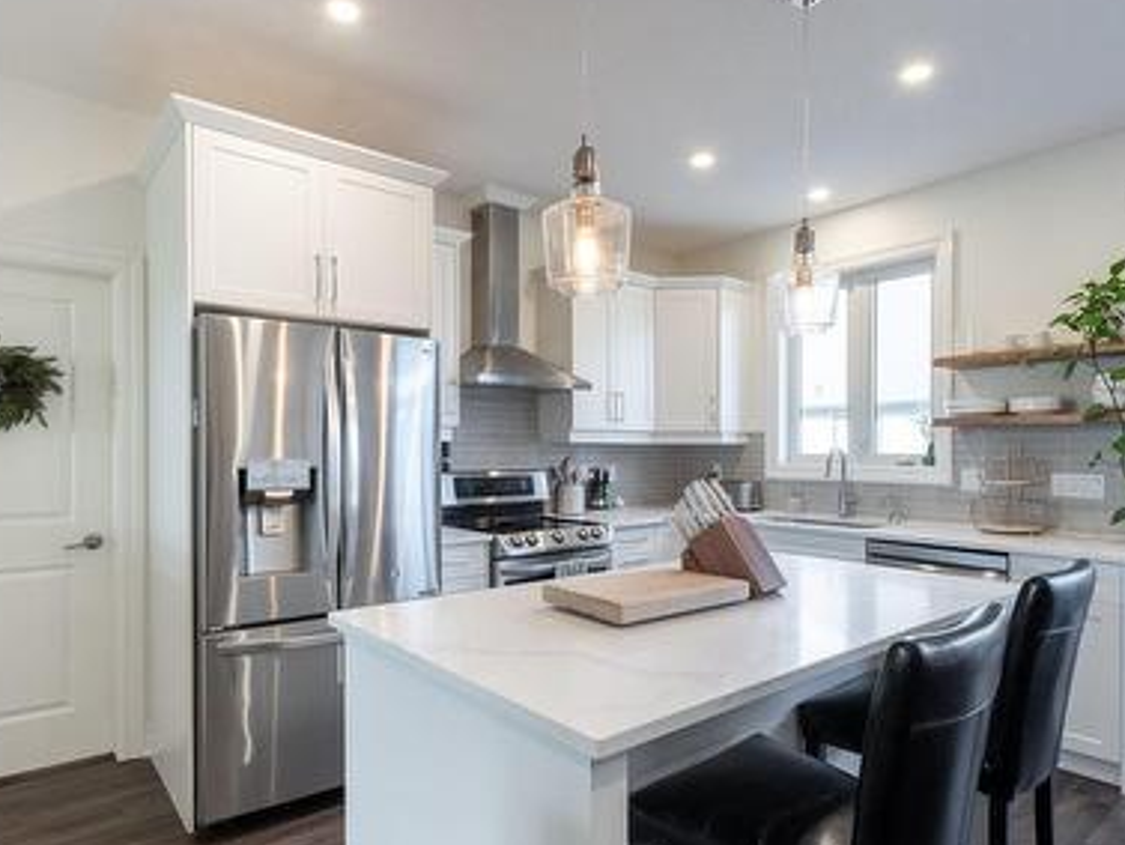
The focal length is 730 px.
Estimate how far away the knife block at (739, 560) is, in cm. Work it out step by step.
Edge pixels: (683, 547), (784, 585)
Real size ≈ 28.3 cm
Size in pixels = √((784 − 683)² + (585 − 547)²) = 108 px
Depth = focal length × real size / size in pixels = 730 × 28.3 / 108 = 191.3 cm
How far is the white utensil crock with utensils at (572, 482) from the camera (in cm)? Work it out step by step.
Edge pixels: (570, 455), (568, 515)
Real size ≈ 36.6 cm
Size in pixels = √((570 − 568)² + (515 − 455)²) = 60 px
Depth = focal length × real size / size in pixels = 730 × 36.6 / 60 = 445.3 cm
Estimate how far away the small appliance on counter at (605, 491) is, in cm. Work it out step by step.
Edge pixels: (603, 466), (603, 510)
Real size ≈ 28.8 cm
Size in pixels = 510 − 466 = 44 px
Depth = focal length × real size / size in pixels = 730 × 28.8 / 44 = 477.8 cm
